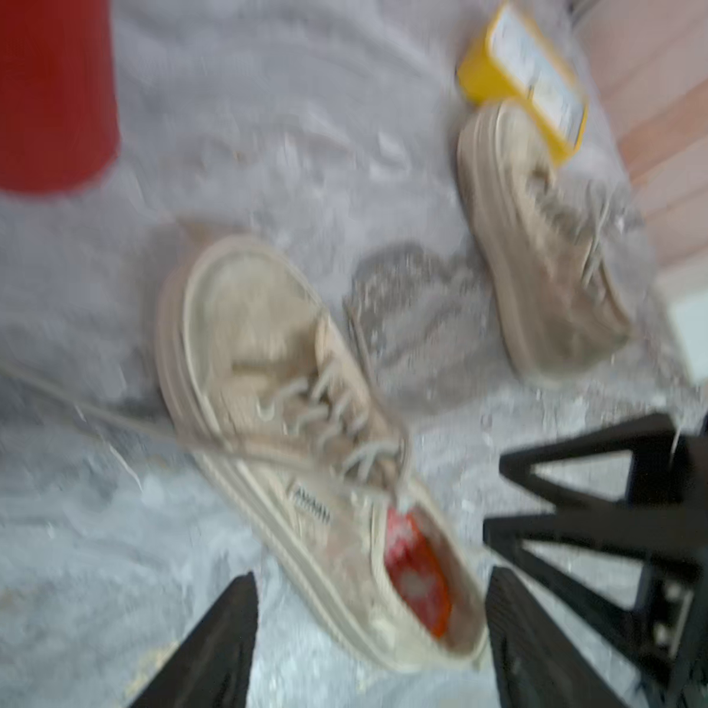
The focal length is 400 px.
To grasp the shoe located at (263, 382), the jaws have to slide left.
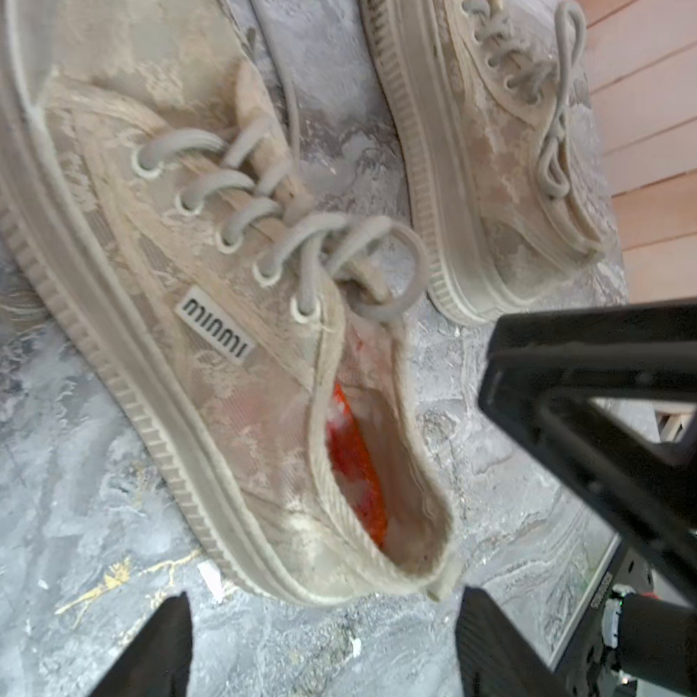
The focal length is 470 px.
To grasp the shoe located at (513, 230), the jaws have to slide right.
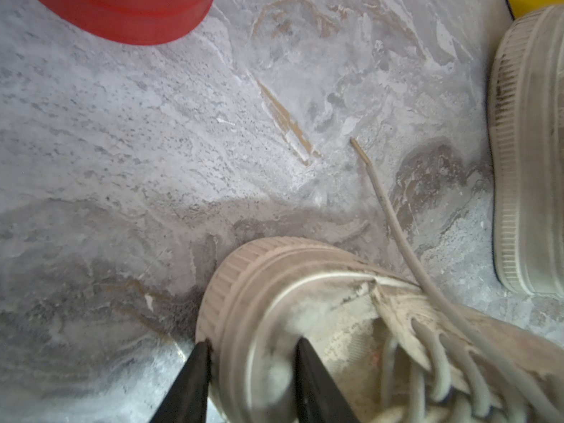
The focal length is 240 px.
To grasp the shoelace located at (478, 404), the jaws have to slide right.
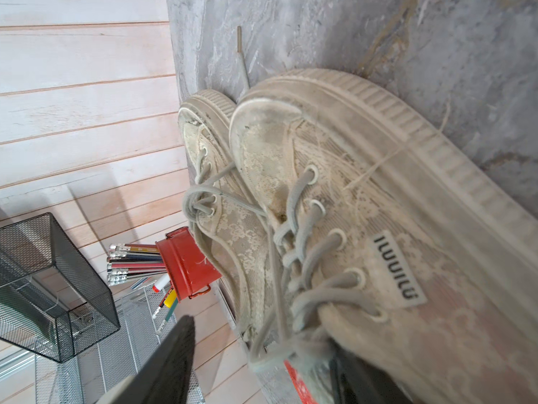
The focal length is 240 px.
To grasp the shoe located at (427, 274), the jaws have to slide right.
